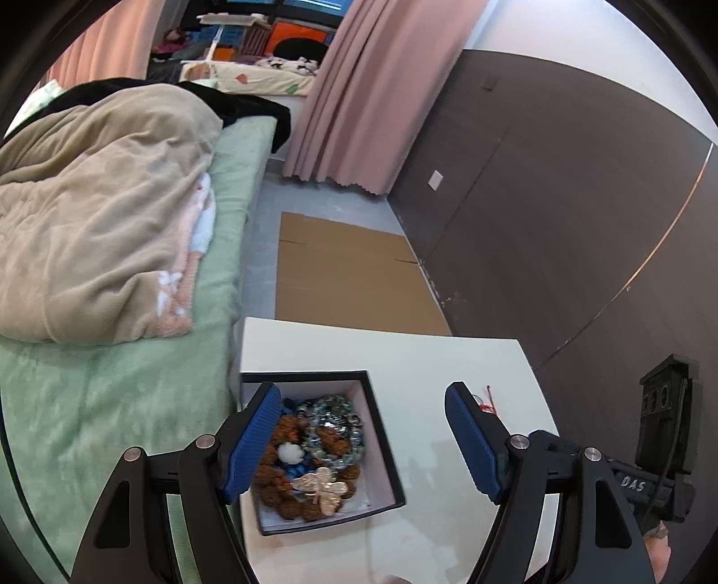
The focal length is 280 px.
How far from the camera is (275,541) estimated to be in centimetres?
15.3

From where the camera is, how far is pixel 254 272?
93.6 centimetres

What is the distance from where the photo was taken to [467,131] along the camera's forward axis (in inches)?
40.85

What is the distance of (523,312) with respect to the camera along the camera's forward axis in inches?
30.83

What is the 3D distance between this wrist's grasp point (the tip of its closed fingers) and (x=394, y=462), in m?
0.098

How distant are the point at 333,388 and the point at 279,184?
4.884 ft

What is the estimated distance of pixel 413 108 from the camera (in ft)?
3.917

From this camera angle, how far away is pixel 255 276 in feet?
3.044

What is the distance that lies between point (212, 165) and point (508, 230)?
933 millimetres

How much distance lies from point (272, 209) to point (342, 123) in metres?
0.608

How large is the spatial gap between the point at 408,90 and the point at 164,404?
5.372 ft

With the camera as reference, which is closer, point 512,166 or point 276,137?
point 512,166

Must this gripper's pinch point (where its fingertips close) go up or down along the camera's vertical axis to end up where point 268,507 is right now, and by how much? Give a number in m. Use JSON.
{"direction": "down", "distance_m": 0.114}

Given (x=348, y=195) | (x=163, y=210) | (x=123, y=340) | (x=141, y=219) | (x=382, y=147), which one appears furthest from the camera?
(x=348, y=195)

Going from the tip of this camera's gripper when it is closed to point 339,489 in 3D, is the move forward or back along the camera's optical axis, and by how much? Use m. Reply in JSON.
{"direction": "forward", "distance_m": 0.049}

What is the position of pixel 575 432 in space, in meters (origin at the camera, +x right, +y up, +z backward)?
(0.594, -0.334, -0.542)

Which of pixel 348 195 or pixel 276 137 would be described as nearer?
pixel 276 137

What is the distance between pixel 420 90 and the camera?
1112mm

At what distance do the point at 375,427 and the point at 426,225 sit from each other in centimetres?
128.4

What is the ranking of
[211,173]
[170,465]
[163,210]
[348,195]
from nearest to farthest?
[170,465], [163,210], [211,173], [348,195]

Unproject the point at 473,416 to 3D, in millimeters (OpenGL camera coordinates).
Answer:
(40, -37, -87)

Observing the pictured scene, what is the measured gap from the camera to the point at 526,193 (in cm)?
77.1

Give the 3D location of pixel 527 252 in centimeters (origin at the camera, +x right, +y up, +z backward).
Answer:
(54.8, 19.7, -77.9)

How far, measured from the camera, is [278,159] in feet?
4.447

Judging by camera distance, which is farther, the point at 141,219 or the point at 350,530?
the point at 141,219

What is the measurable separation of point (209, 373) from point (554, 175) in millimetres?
1019

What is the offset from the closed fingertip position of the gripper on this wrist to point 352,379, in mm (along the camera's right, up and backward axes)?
(-7, -21, -96)
